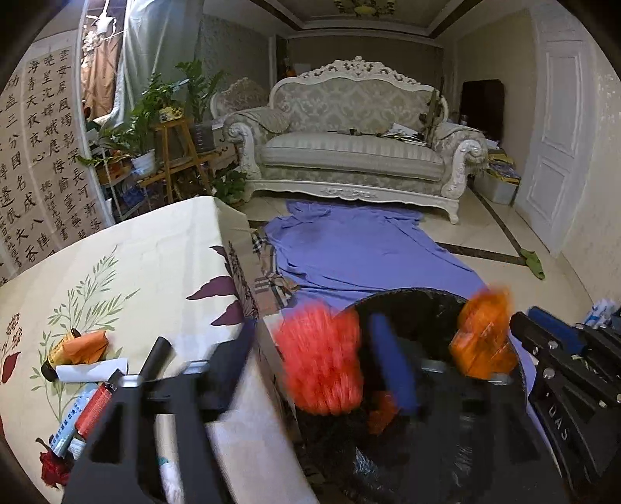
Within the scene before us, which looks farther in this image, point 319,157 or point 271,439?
point 319,157

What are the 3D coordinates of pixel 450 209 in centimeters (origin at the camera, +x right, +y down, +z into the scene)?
(98.2, -36.9, 148.4)

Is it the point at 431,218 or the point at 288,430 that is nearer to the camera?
the point at 288,430

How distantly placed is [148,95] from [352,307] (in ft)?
4.89

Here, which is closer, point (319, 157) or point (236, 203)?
point (319, 157)

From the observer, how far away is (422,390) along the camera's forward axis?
0.06 meters

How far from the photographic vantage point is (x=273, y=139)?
1524 mm

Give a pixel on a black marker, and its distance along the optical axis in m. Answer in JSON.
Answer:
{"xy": [155, 355], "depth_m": 0.143}

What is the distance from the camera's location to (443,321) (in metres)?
0.29

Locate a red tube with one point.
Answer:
[93,407]

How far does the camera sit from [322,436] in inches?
7.42

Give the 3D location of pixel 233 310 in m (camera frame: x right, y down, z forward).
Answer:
(-0.069, 0.042, 0.192)

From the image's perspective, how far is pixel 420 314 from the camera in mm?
304

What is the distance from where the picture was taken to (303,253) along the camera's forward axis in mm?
1252

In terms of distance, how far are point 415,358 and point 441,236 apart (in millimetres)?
1549

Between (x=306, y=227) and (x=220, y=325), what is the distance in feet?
4.26

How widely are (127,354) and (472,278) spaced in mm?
1373

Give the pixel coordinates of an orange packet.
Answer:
[84, 343]

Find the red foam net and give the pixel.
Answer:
(320,361)

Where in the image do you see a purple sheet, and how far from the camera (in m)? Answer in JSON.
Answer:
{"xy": [369, 252], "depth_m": 1.257}

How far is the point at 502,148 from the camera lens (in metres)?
1.95

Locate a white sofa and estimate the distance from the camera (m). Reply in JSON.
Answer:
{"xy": [353, 151], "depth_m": 1.400}

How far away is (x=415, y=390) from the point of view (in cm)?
6.4
